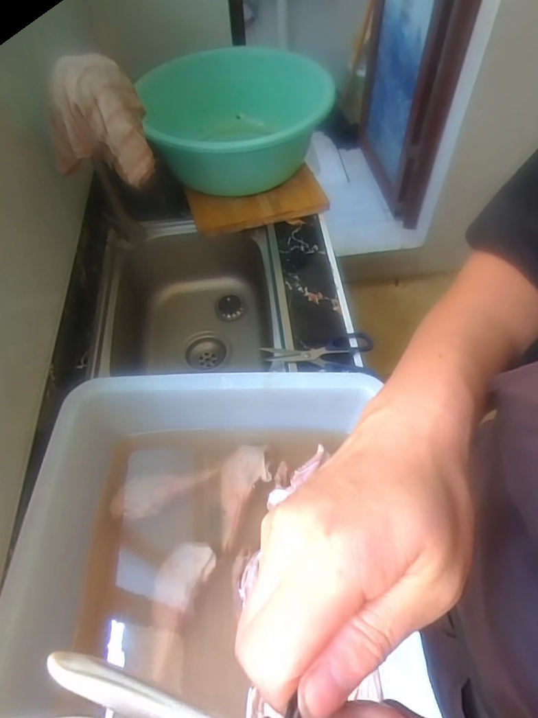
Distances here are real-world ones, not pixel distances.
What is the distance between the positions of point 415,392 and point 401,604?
100 millimetres

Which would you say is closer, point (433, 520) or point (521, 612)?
point (433, 520)

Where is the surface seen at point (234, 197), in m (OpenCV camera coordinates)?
(-0.077, -0.361, 0.980)

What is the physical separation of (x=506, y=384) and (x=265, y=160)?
79.1 cm

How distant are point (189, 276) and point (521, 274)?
30.86 inches

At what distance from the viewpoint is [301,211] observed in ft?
3.19

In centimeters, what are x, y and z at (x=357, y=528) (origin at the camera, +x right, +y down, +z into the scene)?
(3.1, 5.9, 15.2)

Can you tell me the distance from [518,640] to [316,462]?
1.099 ft

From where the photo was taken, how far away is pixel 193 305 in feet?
3.37

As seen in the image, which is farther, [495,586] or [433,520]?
[495,586]

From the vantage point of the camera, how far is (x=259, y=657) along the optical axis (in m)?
0.14

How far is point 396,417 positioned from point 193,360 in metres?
0.80

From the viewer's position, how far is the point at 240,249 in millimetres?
969

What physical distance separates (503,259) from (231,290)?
0.77m

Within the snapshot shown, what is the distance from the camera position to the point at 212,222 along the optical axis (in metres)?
0.92

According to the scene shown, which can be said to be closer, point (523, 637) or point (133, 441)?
point (523, 637)

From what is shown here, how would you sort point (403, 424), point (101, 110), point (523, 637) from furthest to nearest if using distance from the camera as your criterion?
point (101, 110), point (523, 637), point (403, 424)

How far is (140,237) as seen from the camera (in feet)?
2.94

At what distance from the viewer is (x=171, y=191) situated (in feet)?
3.17

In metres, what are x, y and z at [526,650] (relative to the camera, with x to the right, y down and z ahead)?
(0.131, 0.148, 0.223)

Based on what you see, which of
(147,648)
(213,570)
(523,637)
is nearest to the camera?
(523,637)

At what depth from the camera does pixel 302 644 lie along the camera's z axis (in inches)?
5.45

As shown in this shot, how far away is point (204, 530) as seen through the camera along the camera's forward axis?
1.885 feet
